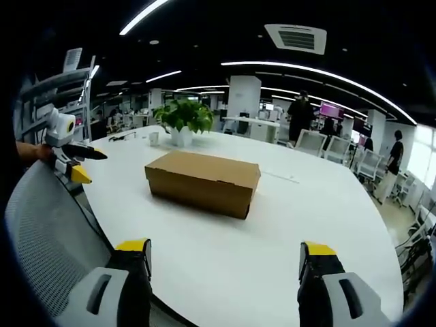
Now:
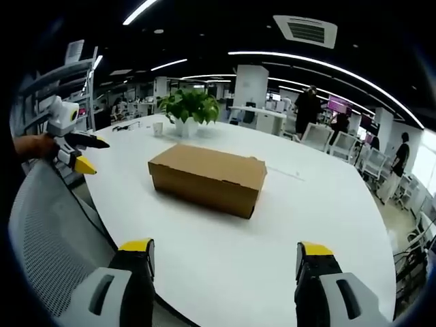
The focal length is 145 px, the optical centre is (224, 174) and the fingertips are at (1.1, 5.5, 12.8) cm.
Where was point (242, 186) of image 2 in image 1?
[236, 185]
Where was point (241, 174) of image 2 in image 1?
[235, 174]
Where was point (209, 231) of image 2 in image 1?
[205, 233]
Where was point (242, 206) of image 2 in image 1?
[237, 206]
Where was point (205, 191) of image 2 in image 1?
[200, 193]
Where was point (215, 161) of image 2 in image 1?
[210, 164]
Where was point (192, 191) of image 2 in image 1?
[188, 193]
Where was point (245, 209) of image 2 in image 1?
[240, 209]
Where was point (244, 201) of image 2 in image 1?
[239, 202]
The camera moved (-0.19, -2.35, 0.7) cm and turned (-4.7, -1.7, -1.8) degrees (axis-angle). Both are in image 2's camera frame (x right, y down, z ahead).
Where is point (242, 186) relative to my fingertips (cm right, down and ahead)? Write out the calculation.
In image 1: (236, 185)
Lens distortion: small
With the camera's turn undone = (236, 185) rotated by (4.7, 1.7, 1.8) degrees = (240, 174)
Parallax in y = 174 - 186 = -12 px
Pixels from centre = 174 - 174 = 0 px
Depth = (focal length · move down - pixels from centre · move ahead) / parallax = (145 · (-2.35) - 0 · 0.7) / (-12) = (-340.75 - 0) / (-12) = -340.75 / (-12) = 28.4 cm
Right of the camera = (x - centre x) · depth / focal length = (242 - 224) · 28.4 / 145 = 3.5 cm
Down from the camera = (y - centre y) · depth / focal length = (186 - 174) · 28.4 / 145 = 2.4 cm
From the fingertips = (right, down, depth) - fingertips = (3.5, 2.4, 28.4) - (1.1, 5.5, 12.8) = (2.4, -3.1, 15.6) cm
Would closing now pinch that exact spot? no
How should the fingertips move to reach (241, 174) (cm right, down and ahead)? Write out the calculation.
In image 1: (235, 174)
Lens distortion: too large to triangulate
Depth by eye ≈ 33.4 cm
Right of the camera = (x - centre x) · depth / focal length = (241 - 224) · 33.4 / 145 = 3.9 cm
Down from the camera = (y - centre y) · depth / focal length = (174 - 174) · 33.4 / 145 = 0.0 cm
From the fingertips = (right, down, depth) - fingertips = (3.9, 0.0, 33.4) - (1.1, 5.5, 12.8) = (2.8, -5.5, 20.6) cm
Would closing now pinch that exact spot? no
